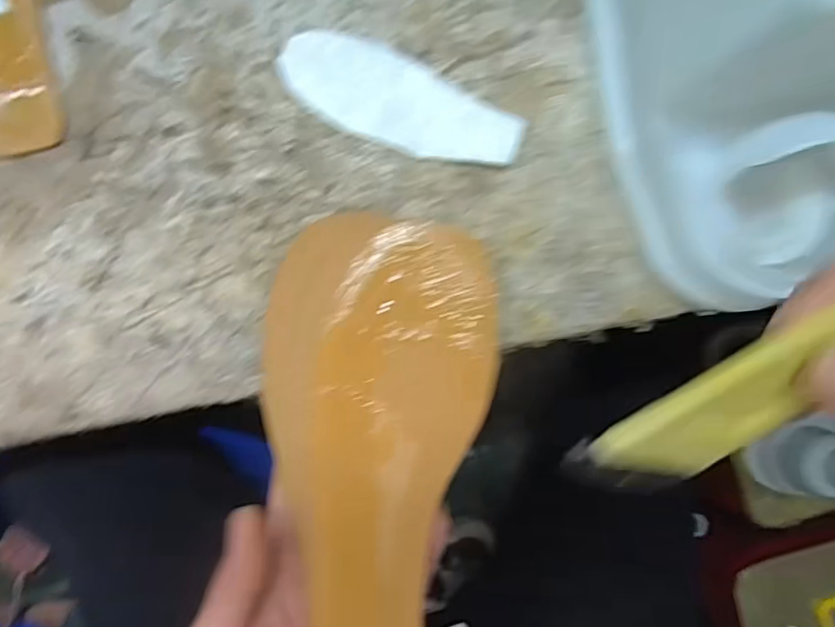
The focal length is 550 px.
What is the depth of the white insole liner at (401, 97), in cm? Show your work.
Opposite edges: (282, 47), (513, 161)
Real size ~ 12.4 cm
Size in the image = sqrt((513 - 282)**2 + (161 - 47)**2) = 258 px
Depth = focal length * real size / size in the image = 550 * 12.4 / 258 = 26.4 cm
